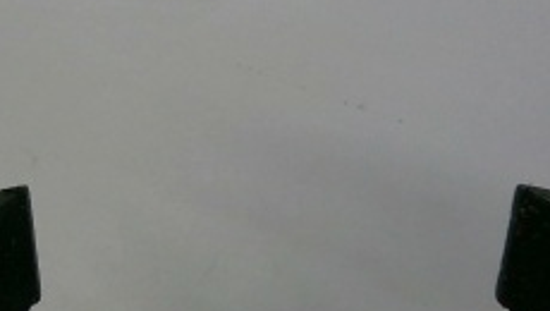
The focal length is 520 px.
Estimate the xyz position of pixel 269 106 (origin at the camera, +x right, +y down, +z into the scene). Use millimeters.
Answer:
(-3, -18, 193)

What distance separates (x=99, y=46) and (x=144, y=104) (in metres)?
0.046

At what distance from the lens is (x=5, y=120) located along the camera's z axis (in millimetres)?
189

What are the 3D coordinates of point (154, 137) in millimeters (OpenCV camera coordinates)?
(-43, -6, 182)

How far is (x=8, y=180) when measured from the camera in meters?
0.168

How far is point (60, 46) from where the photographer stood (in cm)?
22.1

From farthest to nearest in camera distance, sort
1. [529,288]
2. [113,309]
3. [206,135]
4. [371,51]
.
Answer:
[371,51] → [206,135] → [113,309] → [529,288]

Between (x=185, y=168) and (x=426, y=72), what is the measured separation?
3.94 inches

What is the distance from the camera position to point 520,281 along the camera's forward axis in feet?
0.314

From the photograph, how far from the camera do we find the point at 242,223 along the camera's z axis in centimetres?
15.7

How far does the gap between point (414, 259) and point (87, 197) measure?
10.2 cm

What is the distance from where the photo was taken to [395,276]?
5.73 inches

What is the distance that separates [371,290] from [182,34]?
0.456 feet

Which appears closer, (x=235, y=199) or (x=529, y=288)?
(x=529, y=288)

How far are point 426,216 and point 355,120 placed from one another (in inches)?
1.76

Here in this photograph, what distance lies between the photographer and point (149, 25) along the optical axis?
23.1cm

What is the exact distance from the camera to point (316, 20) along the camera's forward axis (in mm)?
232

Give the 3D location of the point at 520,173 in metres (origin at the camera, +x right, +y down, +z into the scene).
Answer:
(0.076, 0.006, 0.171)

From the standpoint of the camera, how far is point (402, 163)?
174mm

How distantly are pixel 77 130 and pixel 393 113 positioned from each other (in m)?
0.114

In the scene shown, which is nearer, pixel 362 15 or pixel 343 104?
pixel 343 104

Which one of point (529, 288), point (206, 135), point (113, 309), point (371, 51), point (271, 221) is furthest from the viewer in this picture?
point (371, 51)

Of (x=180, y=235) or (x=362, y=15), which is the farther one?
(x=362, y=15)
